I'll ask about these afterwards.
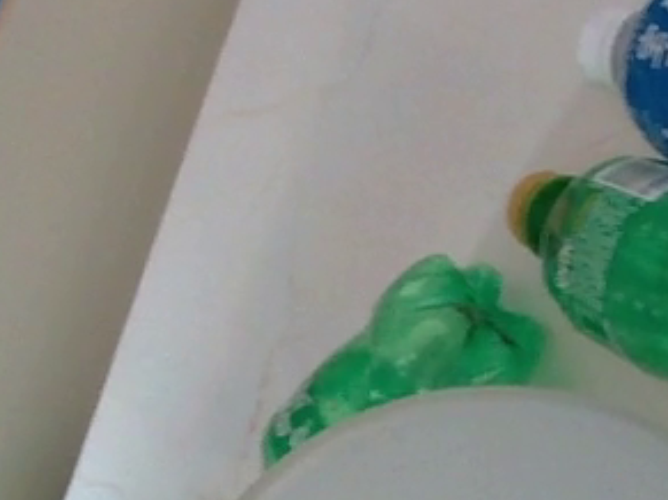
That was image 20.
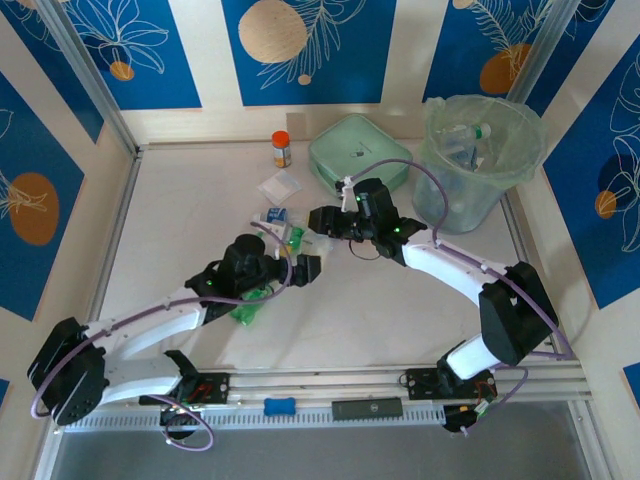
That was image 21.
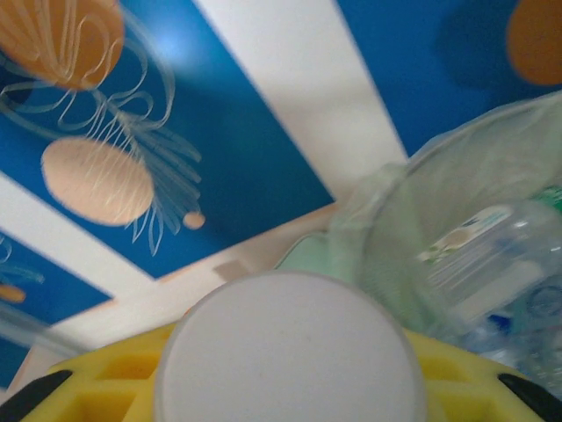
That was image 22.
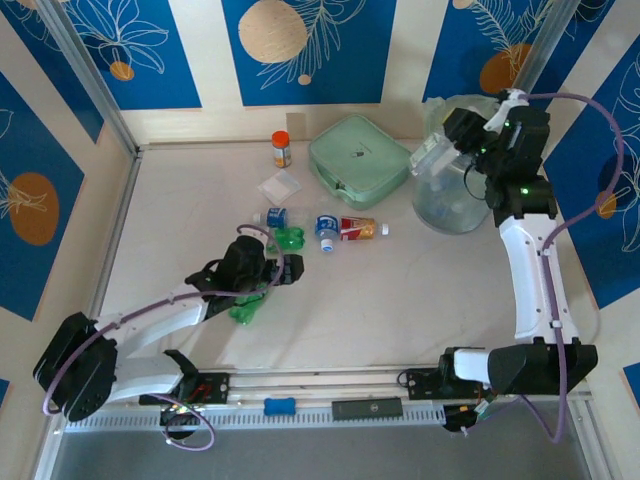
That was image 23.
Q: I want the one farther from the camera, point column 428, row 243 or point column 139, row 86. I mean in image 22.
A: Point column 139, row 86
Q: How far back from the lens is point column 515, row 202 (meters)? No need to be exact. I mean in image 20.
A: 0.32 meters
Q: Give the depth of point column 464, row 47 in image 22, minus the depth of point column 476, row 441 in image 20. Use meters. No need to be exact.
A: 0.31 meters
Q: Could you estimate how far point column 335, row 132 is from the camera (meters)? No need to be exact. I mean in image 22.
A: 0.47 meters
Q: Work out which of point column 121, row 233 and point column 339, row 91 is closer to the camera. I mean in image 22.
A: Point column 339, row 91
